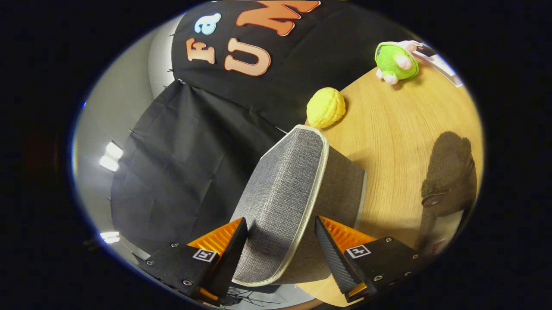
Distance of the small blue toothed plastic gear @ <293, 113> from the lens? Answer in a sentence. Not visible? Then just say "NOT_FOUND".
NOT_FOUND

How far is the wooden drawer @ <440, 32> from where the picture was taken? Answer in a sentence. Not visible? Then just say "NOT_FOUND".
NOT_FOUND

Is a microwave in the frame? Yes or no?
no

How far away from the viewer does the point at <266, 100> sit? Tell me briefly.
927 mm, roughly.

